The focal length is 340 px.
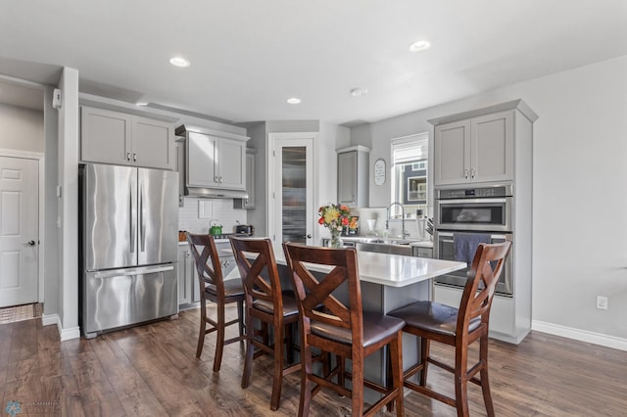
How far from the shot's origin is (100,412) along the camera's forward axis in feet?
6.84

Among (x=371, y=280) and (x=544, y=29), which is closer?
(x=371, y=280)

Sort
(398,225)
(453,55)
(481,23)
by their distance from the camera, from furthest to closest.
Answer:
(398,225)
(453,55)
(481,23)

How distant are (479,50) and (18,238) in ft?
19.1

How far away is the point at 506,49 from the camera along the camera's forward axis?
2.94 metres

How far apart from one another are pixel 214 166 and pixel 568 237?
4270 millimetres

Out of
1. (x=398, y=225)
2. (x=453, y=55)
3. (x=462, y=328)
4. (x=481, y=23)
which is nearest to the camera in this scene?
(x=462, y=328)

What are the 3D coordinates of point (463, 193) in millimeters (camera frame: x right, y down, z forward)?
(1554, -157, 3525)

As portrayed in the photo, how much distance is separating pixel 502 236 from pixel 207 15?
3.14 meters

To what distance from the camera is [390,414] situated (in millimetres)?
2025

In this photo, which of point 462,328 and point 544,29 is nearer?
point 462,328

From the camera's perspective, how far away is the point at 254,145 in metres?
5.49

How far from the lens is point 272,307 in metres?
2.18

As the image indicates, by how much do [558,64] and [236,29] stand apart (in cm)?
298

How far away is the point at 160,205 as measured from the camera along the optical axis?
3838 mm

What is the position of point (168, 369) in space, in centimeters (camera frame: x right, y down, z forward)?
(-112, 124, 263)

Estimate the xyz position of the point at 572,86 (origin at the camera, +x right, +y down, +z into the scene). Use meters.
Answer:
(2.55, -1.20, 3.36)

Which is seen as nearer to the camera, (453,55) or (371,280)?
(371,280)

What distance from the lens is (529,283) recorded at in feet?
11.5

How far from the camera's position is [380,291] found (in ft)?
6.66

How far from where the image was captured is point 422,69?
333cm

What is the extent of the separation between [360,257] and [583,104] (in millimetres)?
2741

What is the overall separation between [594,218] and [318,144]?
3407 millimetres
